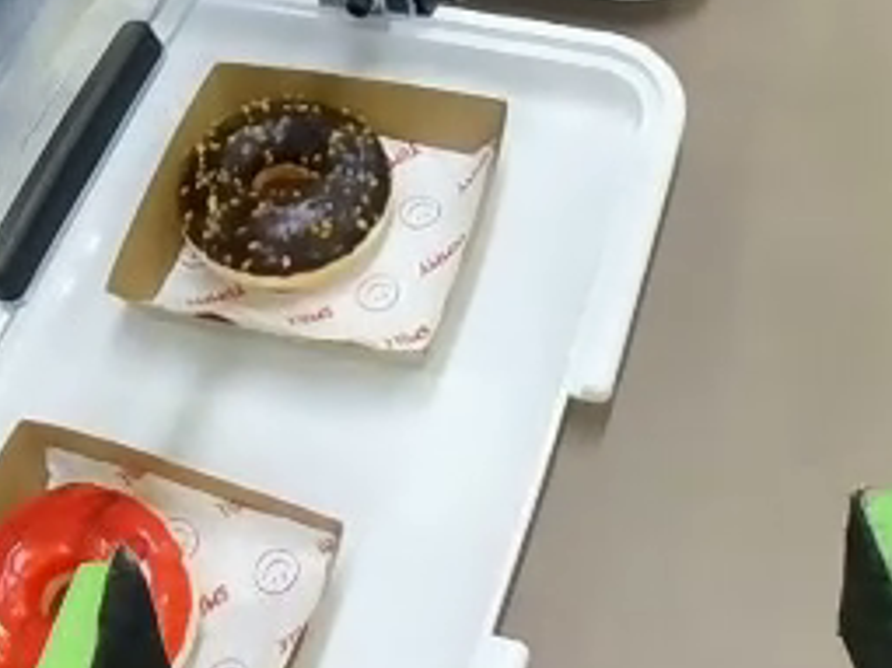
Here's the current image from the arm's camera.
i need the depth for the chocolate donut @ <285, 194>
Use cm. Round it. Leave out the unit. 53
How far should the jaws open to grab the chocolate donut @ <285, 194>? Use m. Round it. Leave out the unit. 0.09
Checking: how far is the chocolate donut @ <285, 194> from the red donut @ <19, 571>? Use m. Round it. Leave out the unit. 0.19
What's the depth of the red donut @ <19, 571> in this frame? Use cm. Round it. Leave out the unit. 44
